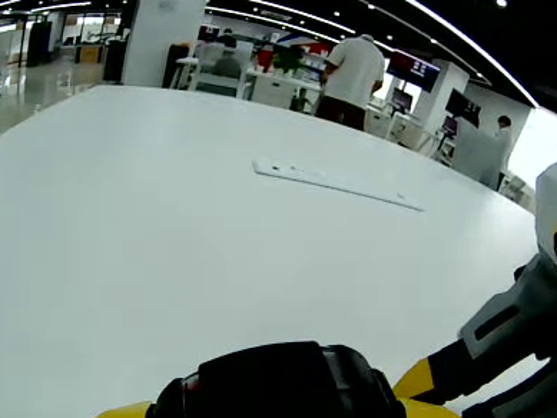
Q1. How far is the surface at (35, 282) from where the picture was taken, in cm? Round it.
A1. About 15 cm

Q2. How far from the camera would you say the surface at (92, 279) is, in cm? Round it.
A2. About 17 cm

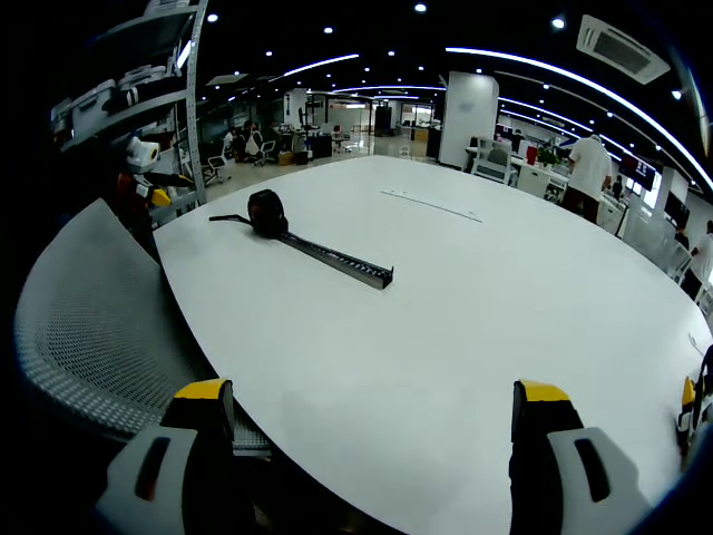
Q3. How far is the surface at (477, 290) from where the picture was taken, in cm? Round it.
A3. About 33 cm

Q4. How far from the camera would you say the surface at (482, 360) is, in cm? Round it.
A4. About 23 cm

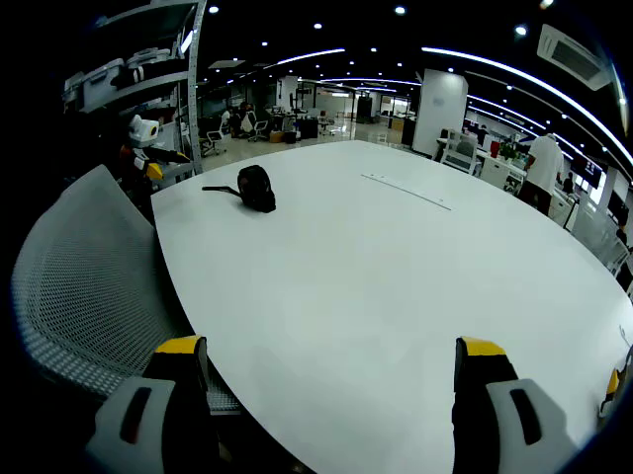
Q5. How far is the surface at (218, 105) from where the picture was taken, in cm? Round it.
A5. About 486 cm

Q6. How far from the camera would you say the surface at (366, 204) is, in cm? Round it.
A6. About 48 cm

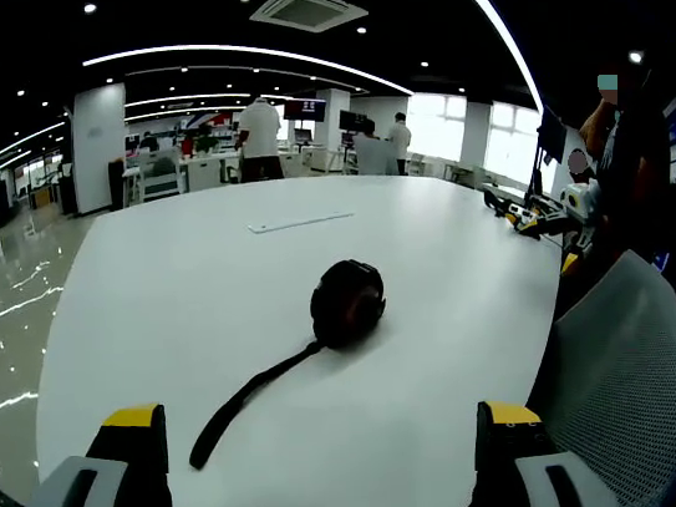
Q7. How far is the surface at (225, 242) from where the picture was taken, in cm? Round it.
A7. About 51 cm

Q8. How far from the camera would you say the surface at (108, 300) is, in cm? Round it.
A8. About 30 cm

